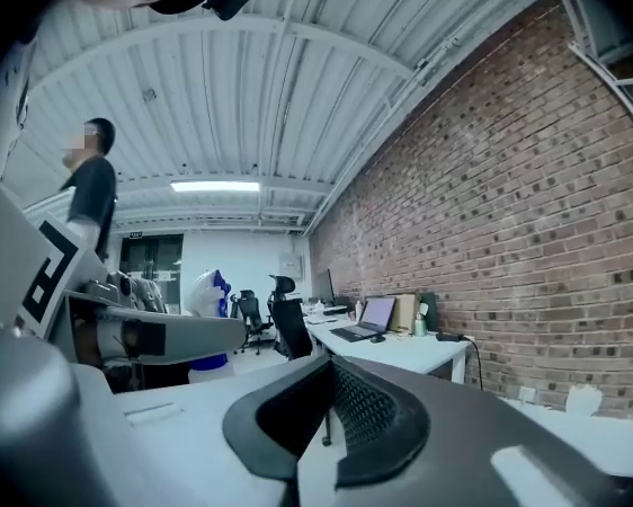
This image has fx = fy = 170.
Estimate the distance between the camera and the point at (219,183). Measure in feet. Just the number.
6.4
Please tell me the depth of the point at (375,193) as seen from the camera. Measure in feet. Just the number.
5.4
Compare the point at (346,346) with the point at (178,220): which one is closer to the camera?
point at (346,346)
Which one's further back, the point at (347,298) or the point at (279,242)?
point at (279,242)
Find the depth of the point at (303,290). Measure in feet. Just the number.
12.4
